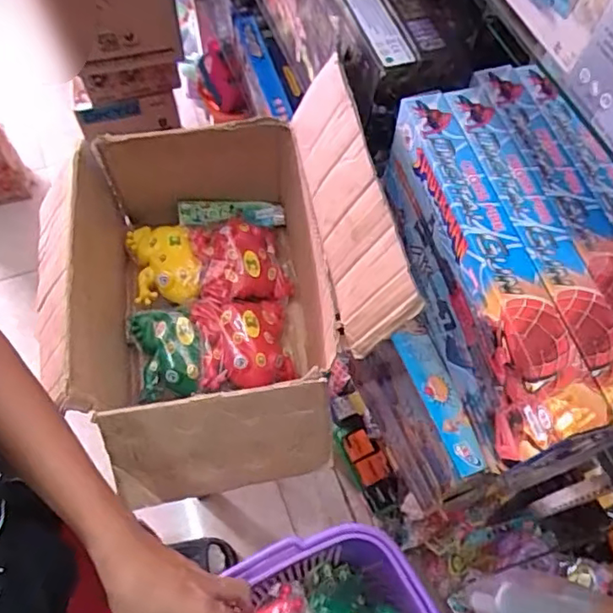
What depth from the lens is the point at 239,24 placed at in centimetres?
123.1

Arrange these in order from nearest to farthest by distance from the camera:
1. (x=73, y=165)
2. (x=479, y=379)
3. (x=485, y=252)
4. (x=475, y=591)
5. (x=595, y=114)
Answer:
1. (x=595, y=114)
2. (x=485, y=252)
3. (x=479, y=379)
4. (x=73, y=165)
5. (x=475, y=591)

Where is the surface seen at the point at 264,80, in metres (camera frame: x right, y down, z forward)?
(-0.084, -0.452, 1.133)

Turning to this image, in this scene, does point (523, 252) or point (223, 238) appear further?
point (223, 238)

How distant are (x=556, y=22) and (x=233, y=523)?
1.312 metres

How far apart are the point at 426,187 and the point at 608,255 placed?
0.200m

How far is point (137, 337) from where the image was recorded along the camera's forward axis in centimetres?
87.9

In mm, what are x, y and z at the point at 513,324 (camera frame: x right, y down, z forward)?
(195, 17, 534)

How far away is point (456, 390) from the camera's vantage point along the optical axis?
0.695 meters

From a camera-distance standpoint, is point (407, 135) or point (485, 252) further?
point (407, 135)

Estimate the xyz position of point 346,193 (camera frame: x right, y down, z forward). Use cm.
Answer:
(4.8, -13.5, 67.7)

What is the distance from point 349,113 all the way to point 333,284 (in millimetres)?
210

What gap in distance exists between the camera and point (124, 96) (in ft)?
5.261

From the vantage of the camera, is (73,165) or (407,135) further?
(73,165)

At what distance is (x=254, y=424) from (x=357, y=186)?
0.990 ft

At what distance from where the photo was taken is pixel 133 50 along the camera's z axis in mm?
1285

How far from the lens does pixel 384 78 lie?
26.14 inches

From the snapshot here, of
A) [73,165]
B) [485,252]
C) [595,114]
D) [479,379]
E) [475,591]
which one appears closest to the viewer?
[595,114]

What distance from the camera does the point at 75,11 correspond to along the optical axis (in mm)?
1273

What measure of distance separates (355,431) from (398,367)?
59.1 cm

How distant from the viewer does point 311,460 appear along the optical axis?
722mm

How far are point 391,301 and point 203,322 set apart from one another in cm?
35.8

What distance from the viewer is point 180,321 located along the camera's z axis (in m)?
0.876
